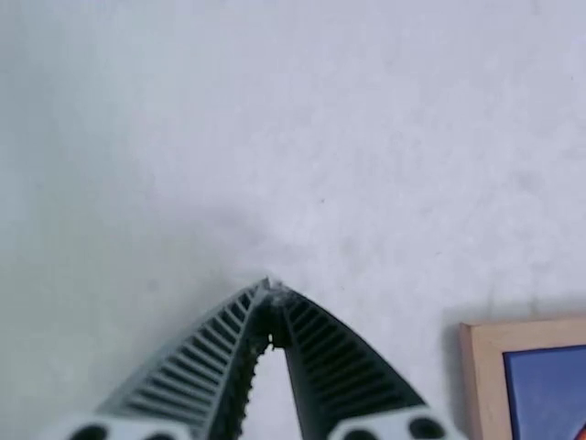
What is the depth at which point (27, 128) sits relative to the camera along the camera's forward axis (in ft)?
0.465

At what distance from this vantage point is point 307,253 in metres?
0.142

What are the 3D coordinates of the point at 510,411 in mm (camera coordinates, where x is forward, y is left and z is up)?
(132, -72, -62)

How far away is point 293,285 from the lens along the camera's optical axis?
0.141 m

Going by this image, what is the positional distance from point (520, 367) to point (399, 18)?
4.84 inches

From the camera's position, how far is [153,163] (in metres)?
0.143

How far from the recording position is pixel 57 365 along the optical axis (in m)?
0.140

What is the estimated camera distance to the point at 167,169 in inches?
5.62

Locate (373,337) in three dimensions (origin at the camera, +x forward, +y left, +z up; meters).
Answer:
(0.140, -0.030, -0.041)

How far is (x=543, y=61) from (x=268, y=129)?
0.329 feet

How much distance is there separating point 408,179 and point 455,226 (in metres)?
0.023

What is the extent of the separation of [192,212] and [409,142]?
7.9cm

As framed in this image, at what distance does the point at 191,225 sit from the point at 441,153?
0.090 metres

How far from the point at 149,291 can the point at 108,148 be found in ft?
0.167

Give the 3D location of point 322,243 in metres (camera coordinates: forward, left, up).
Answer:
(0.142, -0.013, -0.010)

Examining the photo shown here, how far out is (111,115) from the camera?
0.469 ft

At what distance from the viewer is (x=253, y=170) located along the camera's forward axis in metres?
0.143

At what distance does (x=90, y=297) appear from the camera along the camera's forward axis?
0.461 ft
